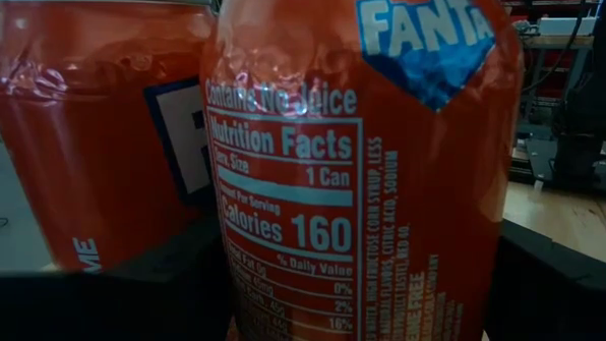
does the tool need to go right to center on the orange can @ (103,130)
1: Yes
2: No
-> 2
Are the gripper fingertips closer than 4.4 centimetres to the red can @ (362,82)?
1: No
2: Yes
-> 1
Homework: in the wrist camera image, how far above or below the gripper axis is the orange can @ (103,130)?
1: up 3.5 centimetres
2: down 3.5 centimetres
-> 1
